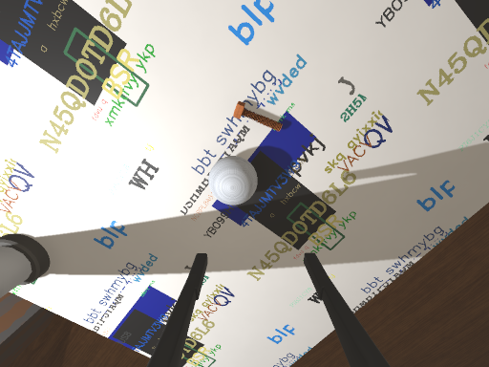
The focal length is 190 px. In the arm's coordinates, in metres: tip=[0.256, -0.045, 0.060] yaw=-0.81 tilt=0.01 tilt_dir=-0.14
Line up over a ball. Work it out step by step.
Ball: pixel (232, 180)
Going straight down, the gripper lands at: (248, 195)
Offset right in the image: about -0.022 m
Offset up in the image: about 0.043 m
Image right, in the arm's axes = (cos(yaw), sin(yaw)) = (cos(-0.81), sin(-0.81)) = (0.689, -0.724)
Image up, in the arm's axes = (-sin(yaw), cos(yaw)) = (0.724, 0.689)
Move = offset right * image right + offset up * image up = -0.022 * (0.689, -0.724) + 0.043 * (0.724, 0.689) = (0.016, 0.046) m
Target = tip + move = (0.256, -0.045) + (0.016, 0.046) = (0.272, 0.001) m
Distance to move = sqrt(0.016^2 + 0.046^2) = 0.049 m
Lined up before moving (within 0.02 m)? 0.049 >= 0.02, so no
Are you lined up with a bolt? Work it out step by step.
Bolt: pixel (255, 117)
Going straight down, the gripper lands at: (248, 195)
Offset right in the image: about 0.007 m
Offset up in the image: about 0.118 m
Image right, in the arm's axes = (cos(yaw), sin(yaw)) = (cos(-0.81), sin(-0.81)) = (0.689, -0.724)
Image up, in the arm's axes = (-sin(yaw), cos(yaw)) = (0.724, 0.689)
Move = offset right * image right + offset up * image up = 0.007 * (0.689, -0.724) + 0.118 * (0.724, 0.689) = (0.090, 0.076) m
Target = tip + move = (0.256, -0.045) + (0.090, 0.076) = (0.346, 0.031) m
Distance to move = sqrt(0.090^2 + 0.076^2) = 0.118 m
Lined up (within 0.02 m)? 0.118 >= 0.02, so no
